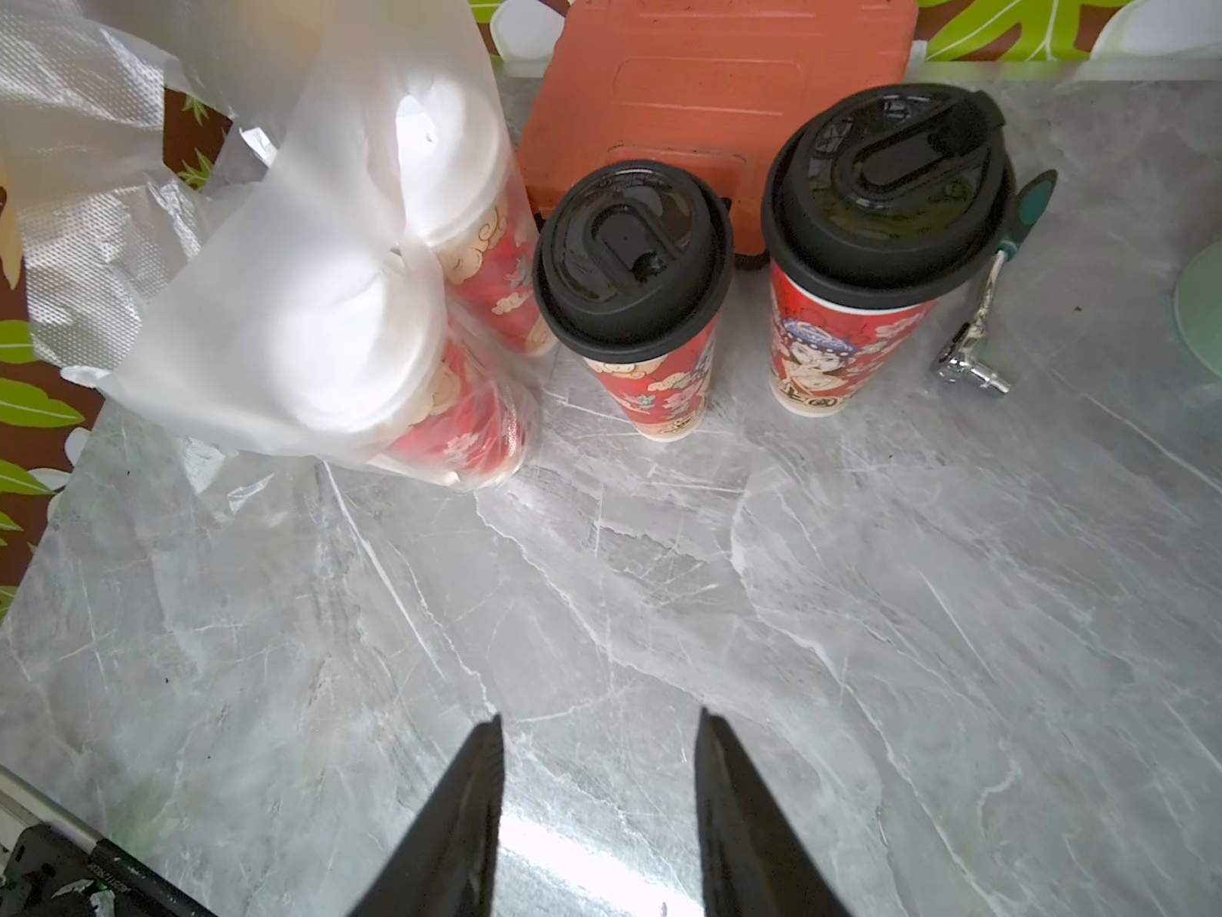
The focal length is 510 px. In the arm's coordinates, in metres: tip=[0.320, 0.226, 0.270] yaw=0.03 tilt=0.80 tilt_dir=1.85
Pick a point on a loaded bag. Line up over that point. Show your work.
Loaded bag: at (95, 221)
Where the gripper would land: (686, 668)
Error right in the image ≈ -0.195 m
Error up in the image ≈ 0.156 m
Image right, in the arm's axes = (cos(yaw), sin(yaw)) = (cos(0.03), sin(0.03)) = (1.000, 0.030)
Image up, in the arm's axes = (-sin(yaw), cos(yaw)) = (-0.030, 1.000)
Move = error right × image right + error up × image up = -0.195 × (1.000, 0.030) + 0.156 × (-0.030, 1.000) = (-0.200, 0.150) m
Goal = tip + move = (0.320, 0.226) + (-0.200, 0.150) = (0.120, 0.376) m
Length of the move = √((-0.200)² + 0.150²) = 0.250 m
Lined up to begin with (within 0.02 m)? 0.250 ≥ 0.02, so no
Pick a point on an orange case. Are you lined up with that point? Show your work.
Orange case: at (722, 79)
Where the gripper would land: (686, 668)
Error right in the image ≈ 0.050 m
Error up in the image ≈ 0.379 m
Image right, in the arm's axes = (cos(yaw), sin(yaw)) = (cos(0.03), sin(0.03)) = (1.000, 0.030)
Image up, in the arm's axes = (-sin(yaw), cos(yaw)) = (-0.030, 1.000)
Move = error right × image right + error up × image up = 0.050 × (1.000, 0.030) + 0.379 × (-0.030, 1.000) = (0.039, 0.381) m
Goal = tip + move = (0.320, 0.226) + (0.039, 0.381) = (0.359, 0.607) m
Length of the move = √(0.039² + 0.381²) = 0.383 m
Lined up (within 0.02 m)? 0.383 ≥ 0.02, so no
